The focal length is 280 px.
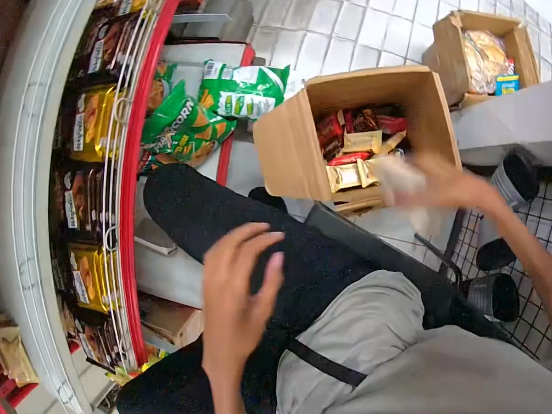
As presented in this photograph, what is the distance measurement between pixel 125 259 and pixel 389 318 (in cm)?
51.0

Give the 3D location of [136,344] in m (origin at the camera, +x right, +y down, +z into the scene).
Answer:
(-0.348, 0.306, 0.552)

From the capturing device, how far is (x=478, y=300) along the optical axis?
52.4cm

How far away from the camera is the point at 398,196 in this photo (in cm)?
40.1

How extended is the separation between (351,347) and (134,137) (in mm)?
534

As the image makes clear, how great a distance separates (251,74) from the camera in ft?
2.503

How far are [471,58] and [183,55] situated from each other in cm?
96.0

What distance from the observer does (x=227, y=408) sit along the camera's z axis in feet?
1.009

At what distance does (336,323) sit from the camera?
16.16 inches

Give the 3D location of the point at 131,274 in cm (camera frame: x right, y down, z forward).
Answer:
(-31.8, 13.5, 53.9)

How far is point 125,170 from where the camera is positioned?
49.4cm

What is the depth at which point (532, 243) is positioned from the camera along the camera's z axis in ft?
0.811

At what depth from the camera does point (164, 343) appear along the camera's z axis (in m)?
0.820

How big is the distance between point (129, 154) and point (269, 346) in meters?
0.451

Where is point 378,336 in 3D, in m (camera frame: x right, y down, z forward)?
(0.144, 0.188, 0.360)

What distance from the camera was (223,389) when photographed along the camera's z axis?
0.303 m

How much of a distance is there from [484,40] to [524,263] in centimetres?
81.4

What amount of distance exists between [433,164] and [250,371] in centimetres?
50.1
